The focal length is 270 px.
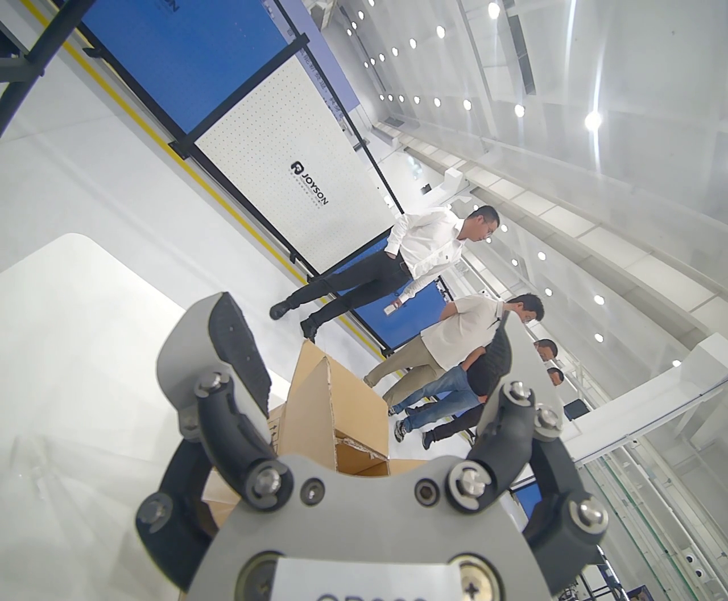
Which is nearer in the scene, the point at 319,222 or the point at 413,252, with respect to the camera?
the point at 413,252

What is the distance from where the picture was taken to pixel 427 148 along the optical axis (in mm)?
6257

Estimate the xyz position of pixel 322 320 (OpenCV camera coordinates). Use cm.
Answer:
(-37.4, 16.0, 217.8)

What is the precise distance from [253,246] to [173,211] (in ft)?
2.205

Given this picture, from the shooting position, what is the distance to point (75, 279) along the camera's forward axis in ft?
1.245

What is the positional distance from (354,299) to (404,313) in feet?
3.941

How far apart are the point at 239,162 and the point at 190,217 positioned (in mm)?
722

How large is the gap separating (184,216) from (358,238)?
1.475 m

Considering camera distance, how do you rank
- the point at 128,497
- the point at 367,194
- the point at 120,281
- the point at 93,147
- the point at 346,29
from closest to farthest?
the point at 128,497 → the point at 120,281 → the point at 93,147 → the point at 367,194 → the point at 346,29

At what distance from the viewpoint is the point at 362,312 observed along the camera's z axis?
10.336ft

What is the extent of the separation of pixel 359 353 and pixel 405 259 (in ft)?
4.251

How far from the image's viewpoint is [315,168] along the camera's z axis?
223.7 cm

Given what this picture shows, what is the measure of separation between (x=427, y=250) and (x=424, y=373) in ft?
3.417

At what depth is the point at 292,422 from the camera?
35.4 cm

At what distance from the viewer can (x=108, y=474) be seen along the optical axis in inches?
11.78

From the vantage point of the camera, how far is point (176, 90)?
184.0 cm

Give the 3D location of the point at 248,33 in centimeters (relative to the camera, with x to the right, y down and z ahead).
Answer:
(-82.7, -180.6, 171.0)

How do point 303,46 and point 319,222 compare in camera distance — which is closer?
point 303,46

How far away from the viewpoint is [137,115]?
1804 millimetres

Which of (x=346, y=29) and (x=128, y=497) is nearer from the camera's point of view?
(x=128, y=497)

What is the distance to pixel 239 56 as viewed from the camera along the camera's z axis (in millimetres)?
1781

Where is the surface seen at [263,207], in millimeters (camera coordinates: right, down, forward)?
(-944, -826, 2373)

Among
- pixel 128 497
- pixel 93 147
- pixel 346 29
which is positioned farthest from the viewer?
pixel 346 29
